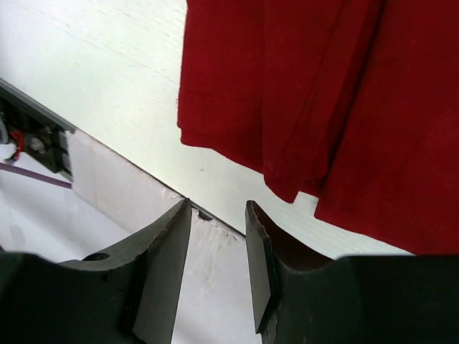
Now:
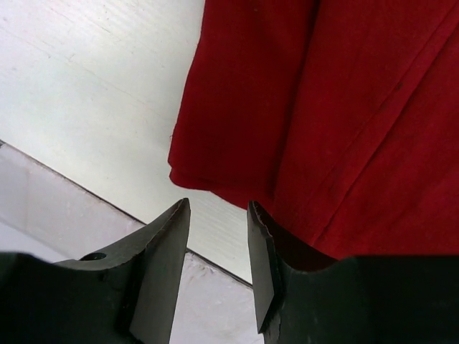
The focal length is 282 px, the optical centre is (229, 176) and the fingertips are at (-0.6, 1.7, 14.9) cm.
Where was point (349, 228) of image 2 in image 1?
[352, 180]
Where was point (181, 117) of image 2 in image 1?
[182, 80]
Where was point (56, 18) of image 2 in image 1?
[96, 14]
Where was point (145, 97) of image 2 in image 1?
[160, 67]
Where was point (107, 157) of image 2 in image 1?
[141, 128]
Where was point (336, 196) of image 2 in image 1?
[313, 133]
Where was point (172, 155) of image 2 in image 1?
[180, 118]
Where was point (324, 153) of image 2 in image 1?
[295, 87]
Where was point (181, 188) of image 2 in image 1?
[191, 147]
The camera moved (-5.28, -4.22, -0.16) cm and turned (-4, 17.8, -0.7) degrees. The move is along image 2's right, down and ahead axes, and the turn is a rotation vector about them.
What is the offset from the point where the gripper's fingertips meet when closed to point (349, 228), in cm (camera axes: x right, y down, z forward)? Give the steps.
Same point in image 1: (352, 180)
Lens distortion: small
Corrected for the turn = (352, 180) rotated by (4, -17.8, 0.7) degrees = (258, 161)
Disparity in x = 258 - 349 = -91 px
Pixels from centre = 258 - 229 = 29 px
Depth = (focal length * move right - pixels from centre * move ahead) / disparity = (282 * (-5.28) - 29 * (-0.16)) / (-91) = (-1488.96 - (-4.64)) / (-91) = -1484.32 / (-91) = 16.3 cm
Right of the camera = (x - centre x) * depth / focal length = (349 - 229) * 16.3 / 282 = 6.9 cm
Down from the camera = (y - centre y) * depth / focal length = (228 - 176) * 16.3 / 282 = 3.0 cm
From the fingertips = (right, down, depth) - fingertips = (6.9, 3.0, 16.3) - (-0.6, 1.7, 14.9) = (7.5, 1.3, 1.4) cm
Between the fingers? no
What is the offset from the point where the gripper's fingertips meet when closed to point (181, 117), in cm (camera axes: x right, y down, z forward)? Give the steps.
Same point in image 1: (182, 80)
Lens distortion: small
Corrected for the turn = (182, 80) rotated by (4, -17.8, 0.7) degrees = (82, 44)
Disparity in x = 82 - 181 = -99 px
Pixels from centre = 82 - 229 = -147 px
Depth = (focal length * move right - pixels from centre * move ahead) / disparity = (282 * (-5.28) - (-147) * (-0.16)) / (-99) = (-1488.96 - 23.52) / (-99) = -1512.48 / (-99) = 15.3 cm
Right of the camera = (x - centre x) * depth / focal length = (181 - 229) * 15.3 / 282 = -2.6 cm
Down from the camera = (y - centre y) * depth / focal length = (117 - 176) * 15.3 / 282 = -3.2 cm
From the fingertips = (right, down, depth) - fingertips = (-2.6, -3.2, 15.3) - (-0.6, 1.7, 14.9) = (-2.0, -4.9, 0.4) cm
Between the fingers? no
